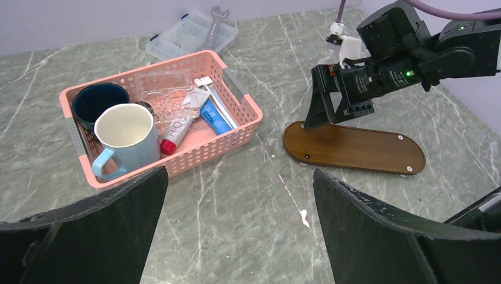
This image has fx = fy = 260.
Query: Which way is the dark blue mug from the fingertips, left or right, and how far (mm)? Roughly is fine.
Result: left 257
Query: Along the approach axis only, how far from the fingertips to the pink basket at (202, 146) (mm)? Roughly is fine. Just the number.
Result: 186
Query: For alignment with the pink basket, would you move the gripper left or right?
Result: left
